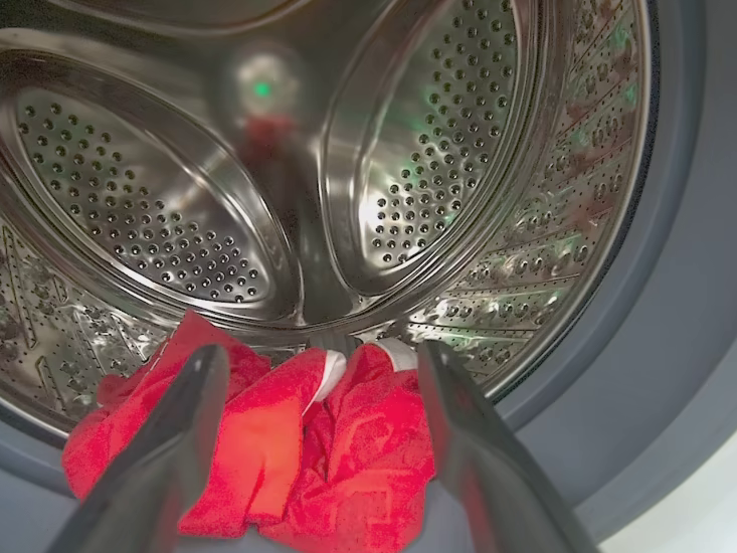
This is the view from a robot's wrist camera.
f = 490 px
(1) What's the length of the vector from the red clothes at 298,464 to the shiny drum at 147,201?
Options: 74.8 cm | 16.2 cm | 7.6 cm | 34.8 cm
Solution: 34.8 cm
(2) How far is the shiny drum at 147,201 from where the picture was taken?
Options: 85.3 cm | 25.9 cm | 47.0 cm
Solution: 47.0 cm
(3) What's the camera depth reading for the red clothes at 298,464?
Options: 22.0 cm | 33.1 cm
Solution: 22.0 cm
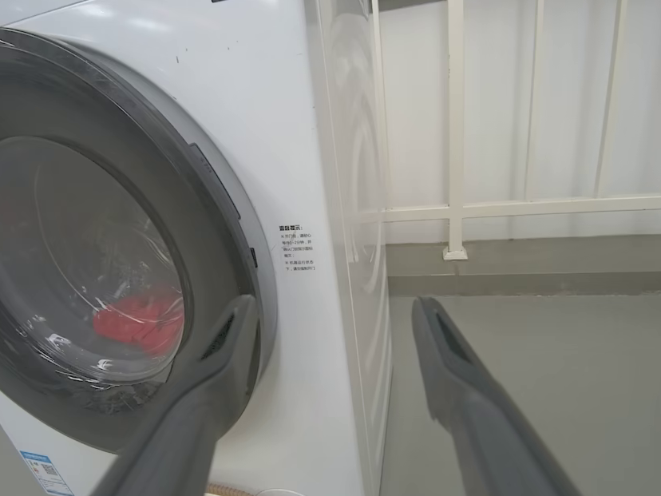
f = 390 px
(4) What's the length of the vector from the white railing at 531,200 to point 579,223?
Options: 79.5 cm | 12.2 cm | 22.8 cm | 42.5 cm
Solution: 22.8 cm
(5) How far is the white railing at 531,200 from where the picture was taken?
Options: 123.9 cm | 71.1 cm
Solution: 123.9 cm
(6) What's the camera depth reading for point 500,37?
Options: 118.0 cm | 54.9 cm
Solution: 118.0 cm
